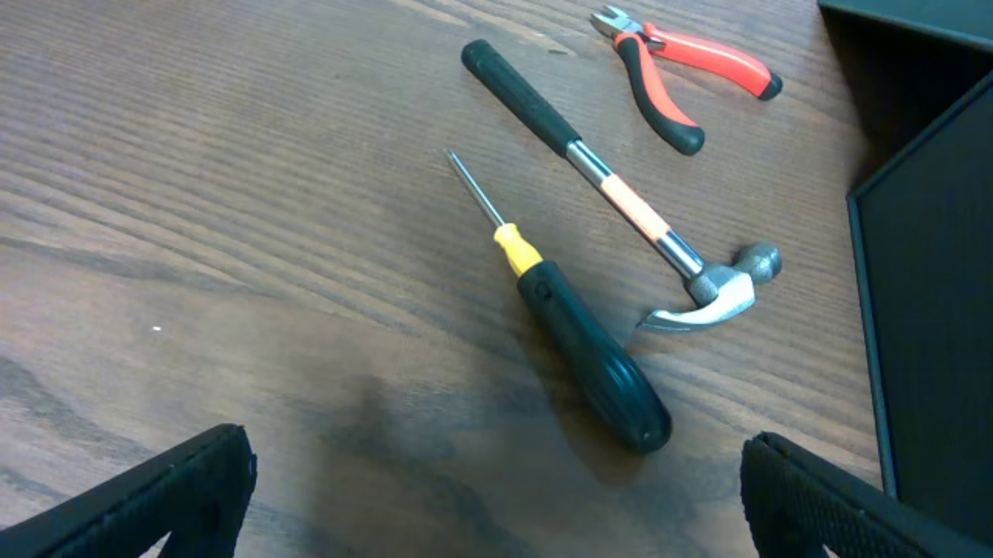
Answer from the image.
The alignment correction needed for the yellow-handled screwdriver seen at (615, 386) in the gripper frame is 3.9 centimeters to the right and 3.5 centimeters down.
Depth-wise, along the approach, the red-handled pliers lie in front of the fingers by 22.8 centimeters.
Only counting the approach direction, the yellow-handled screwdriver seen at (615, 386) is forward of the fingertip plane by 6.6 centimeters.
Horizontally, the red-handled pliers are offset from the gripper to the right.
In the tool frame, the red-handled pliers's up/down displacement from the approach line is 7.0 centimeters up.
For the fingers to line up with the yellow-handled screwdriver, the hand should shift 3.9 centimeters to the right.
